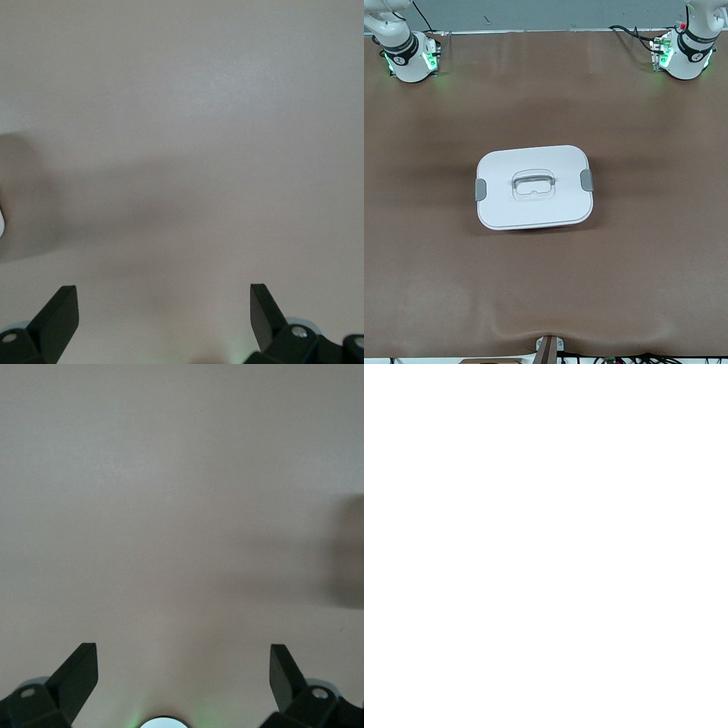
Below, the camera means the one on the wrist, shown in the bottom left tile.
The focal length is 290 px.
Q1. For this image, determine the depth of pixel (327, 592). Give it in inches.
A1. Approximately 25.1 inches.

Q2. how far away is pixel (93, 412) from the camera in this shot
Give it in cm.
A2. Approximately 60.3 centimeters.

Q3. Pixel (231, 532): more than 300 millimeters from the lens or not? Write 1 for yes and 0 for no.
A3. 1

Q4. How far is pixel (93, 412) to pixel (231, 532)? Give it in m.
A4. Approximately 0.373 meters.

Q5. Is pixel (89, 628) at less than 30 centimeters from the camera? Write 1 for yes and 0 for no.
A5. 0

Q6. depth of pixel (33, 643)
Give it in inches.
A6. Approximately 27.5 inches.

